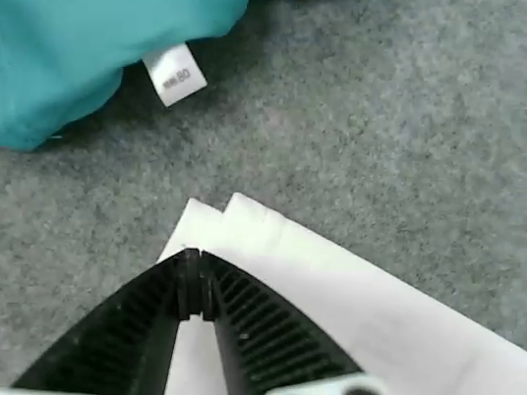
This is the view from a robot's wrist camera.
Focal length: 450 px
### Depth of the cloth at pixel x=64, y=21 from the viewer?
A. 19.1 centimeters
B. 11.8 centimeters
B. 11.8 centimeters

### Depth of the small white tag at pixel x=175, y=74 from the viewer?
A. 12.6 centimeters
B. 8.4 centimeters
A. 12.6 centimeters

### How wide does the hand have to open to take the small white tag at pixel x=175, y=74?
A. 5.0 centimeters
B. 2.6 centimeters
C. 9.7 centimeters
D. 1.4 centimeters
D. 1.4 centimeters

